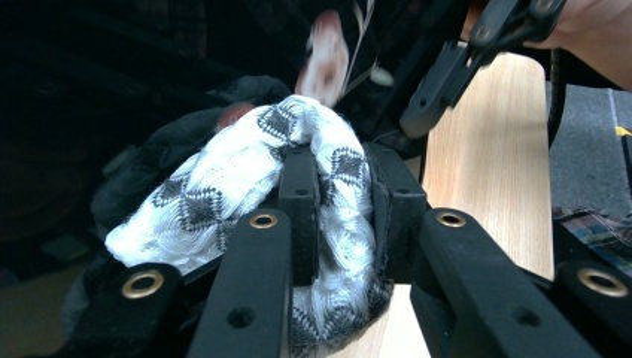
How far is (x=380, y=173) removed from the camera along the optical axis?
9.2 centimetres

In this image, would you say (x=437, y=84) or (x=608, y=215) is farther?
(x=608, y=215)

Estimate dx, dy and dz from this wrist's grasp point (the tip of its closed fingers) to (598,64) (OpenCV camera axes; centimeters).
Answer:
(19.8, -8.6, 12.4)

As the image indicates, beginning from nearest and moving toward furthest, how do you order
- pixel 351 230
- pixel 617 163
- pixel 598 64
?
pixel 351 230 → pixel 598 64 → pixel 617 163

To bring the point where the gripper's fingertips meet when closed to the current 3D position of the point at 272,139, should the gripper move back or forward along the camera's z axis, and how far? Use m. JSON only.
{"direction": "back", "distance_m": 0.018}

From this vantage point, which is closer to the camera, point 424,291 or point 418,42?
point 424,291

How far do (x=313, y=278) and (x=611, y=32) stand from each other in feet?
0.832

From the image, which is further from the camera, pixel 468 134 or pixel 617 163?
pixel 617 163

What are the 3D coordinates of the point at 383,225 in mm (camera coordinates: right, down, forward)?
(18, 12, 85)

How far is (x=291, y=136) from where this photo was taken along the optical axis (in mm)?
95

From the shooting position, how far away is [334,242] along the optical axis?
0.086 metres

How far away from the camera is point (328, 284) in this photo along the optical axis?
0.083 metres

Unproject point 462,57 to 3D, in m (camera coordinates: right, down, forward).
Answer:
(0.061, -0.051, 0.134)

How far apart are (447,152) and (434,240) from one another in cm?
26.2

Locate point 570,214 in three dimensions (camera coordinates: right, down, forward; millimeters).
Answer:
(281, 38, 354)

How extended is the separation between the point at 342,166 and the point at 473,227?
3.7cm

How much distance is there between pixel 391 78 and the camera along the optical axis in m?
0.135

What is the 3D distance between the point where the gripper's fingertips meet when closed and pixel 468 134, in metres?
0.259

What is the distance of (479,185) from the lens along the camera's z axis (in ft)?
0.941

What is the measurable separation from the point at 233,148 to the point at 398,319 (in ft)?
0.608

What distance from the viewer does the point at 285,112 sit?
0.312 ft

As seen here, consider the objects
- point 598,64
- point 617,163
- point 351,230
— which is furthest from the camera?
point 617,163

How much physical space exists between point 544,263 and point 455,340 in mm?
241

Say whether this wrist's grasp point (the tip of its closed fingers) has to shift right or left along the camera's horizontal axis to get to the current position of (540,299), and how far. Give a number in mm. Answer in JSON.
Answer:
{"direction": "right", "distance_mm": 27}

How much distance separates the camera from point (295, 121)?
0.095 metres

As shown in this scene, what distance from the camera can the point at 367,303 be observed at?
8.3 cm
